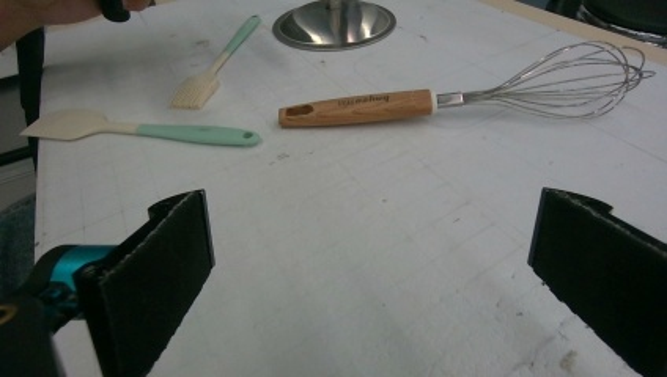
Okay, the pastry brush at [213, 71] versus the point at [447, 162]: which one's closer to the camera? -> the point at [447, 162]
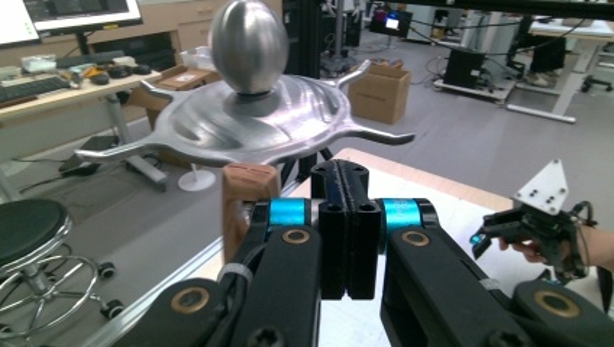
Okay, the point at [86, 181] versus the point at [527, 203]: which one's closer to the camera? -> the point at [527, 203]
